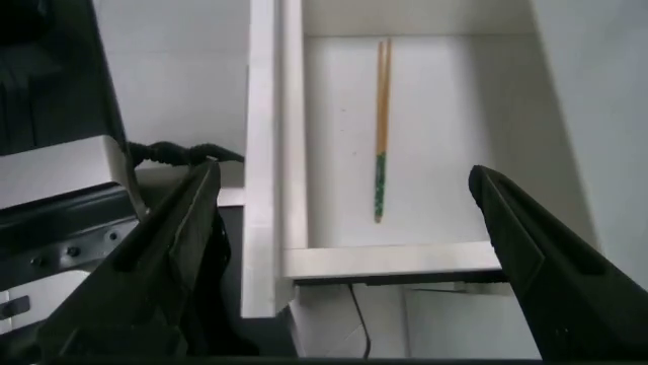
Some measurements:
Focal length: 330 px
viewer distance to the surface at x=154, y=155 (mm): 530
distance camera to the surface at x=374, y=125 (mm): 390
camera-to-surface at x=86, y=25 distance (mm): 342
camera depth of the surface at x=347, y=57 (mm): 418
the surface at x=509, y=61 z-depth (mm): 402
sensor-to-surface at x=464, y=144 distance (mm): 373
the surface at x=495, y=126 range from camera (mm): 376
